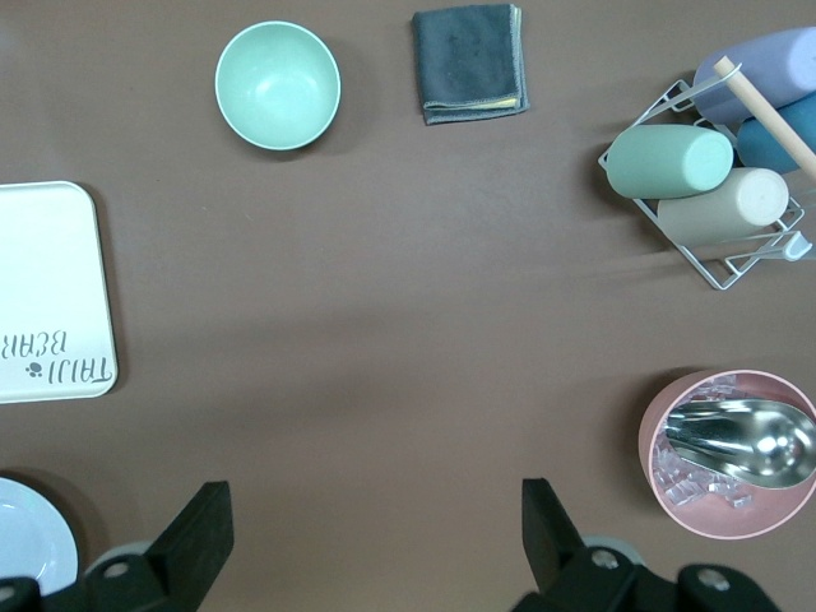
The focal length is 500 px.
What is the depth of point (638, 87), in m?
0.584
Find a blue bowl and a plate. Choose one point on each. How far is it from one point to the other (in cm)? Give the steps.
Blue bowl: at (276, 73), depth ≈ 56.8 cm
Plate: at (58, 356), depth ≈ 61.5 cm
Difference in the image plane ≈ 44.0 cm
Depth difference = 61.5 - 56.8 = 4.7 cm
Distance = sqrt(difference in the image plane^2 + depth difference^2) = sqrt(44.0^2 + 4.7^2) = 44.3 cm
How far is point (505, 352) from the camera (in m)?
0.621
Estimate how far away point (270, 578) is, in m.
0.656
